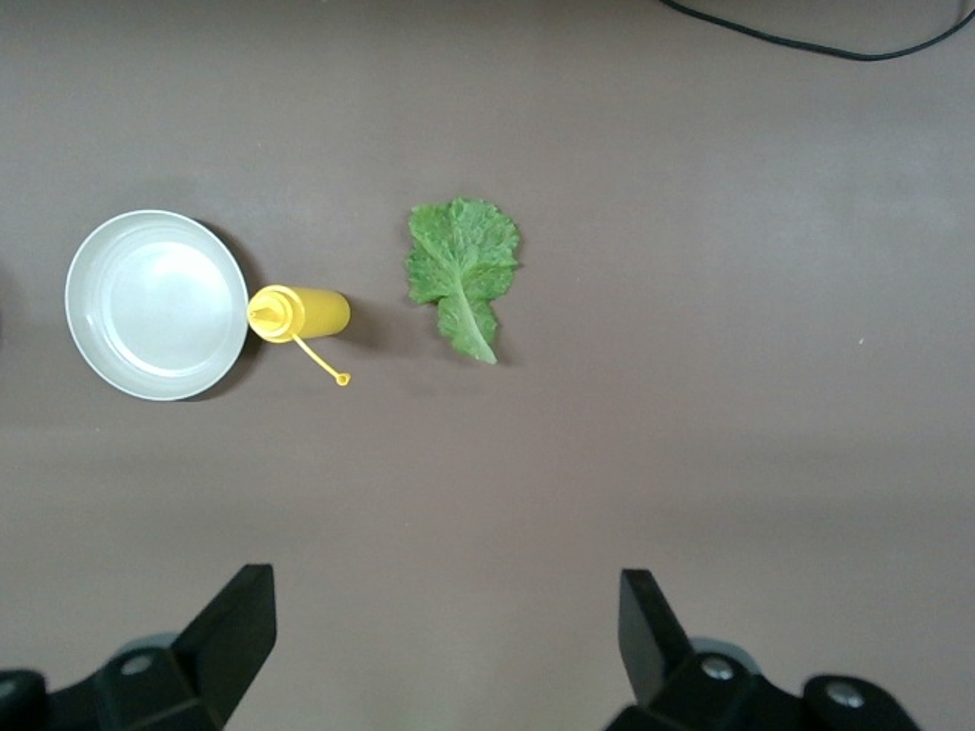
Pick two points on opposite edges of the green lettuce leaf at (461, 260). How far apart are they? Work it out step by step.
Actual size ≈ 15.3 cm
Edge pixels: (455, 350), (466, 199)
Size in the image = sqrt((466 - 455)^2 + (350 - 199)^2) = 151 px
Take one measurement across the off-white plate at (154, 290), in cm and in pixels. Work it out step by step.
Actual size ≈ 19.8 cm
Edge pixels: (156, 210), (156, 399)
Size in the image = 399 - 210 = 189 px
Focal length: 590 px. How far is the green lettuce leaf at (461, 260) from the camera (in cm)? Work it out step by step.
Distance from the camera = focal length * actual size / size in the image = 590 * 15.3 / 151 = 59.8 cm
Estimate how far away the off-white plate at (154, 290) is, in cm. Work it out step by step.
Distance from the camera = focal length * actual size / size in the image = 590 * 19.8 / 189 = 61.8 cm
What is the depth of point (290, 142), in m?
0.61
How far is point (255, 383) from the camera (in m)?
0.64
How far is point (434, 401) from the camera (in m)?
0.63
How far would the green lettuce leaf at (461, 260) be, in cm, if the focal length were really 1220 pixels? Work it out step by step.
Distance from the camera = focal length * actual size / size in the image = 1220 * 15.3 / 151 = 123.6 cm
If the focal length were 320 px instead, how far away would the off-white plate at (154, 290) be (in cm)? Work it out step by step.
Distance from the camera = focal length * actual size / size in the image = 320 * 19.8 / 189 = 33.5 cm
